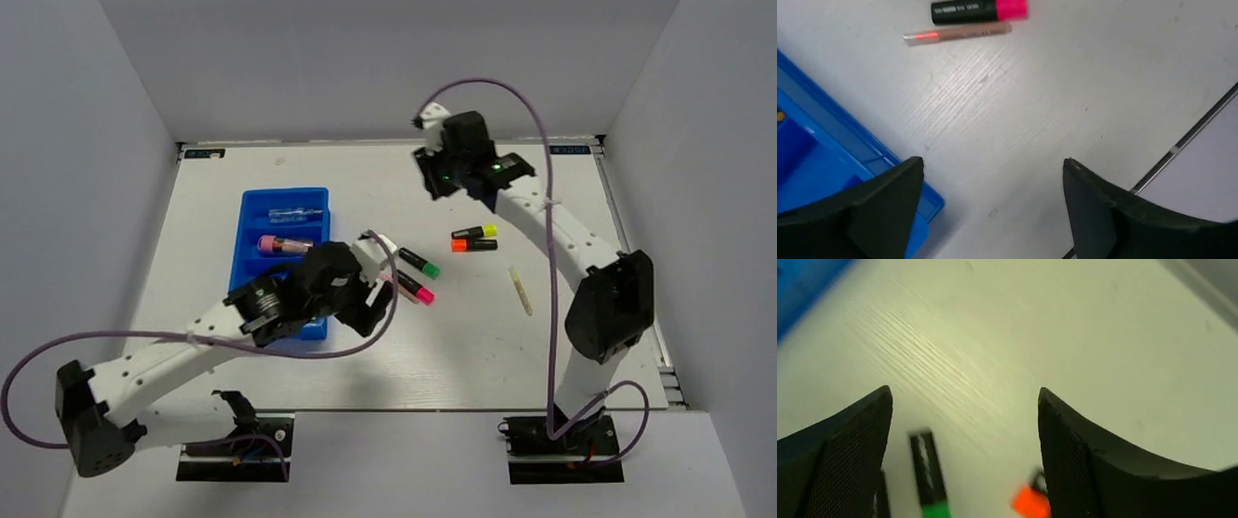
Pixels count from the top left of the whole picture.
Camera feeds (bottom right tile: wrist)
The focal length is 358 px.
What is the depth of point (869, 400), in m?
0.13
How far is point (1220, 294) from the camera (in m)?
0.45
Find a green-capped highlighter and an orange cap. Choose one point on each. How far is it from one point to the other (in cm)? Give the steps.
Green-capped highlighter: at (930, 482), depth ≈ 34.4 cm
Orange cap: at (1031, 504), depth ≈ 35.8 cm
Offset across the image ≈ 10.5 cm
Depth offset = 35.8 − 34.4 = 1.4 cm
Straight-line distance = √(offset across the image² + depth offset²) = √(10.5² + 1.4²) = 10.6 cm
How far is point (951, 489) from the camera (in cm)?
36.0
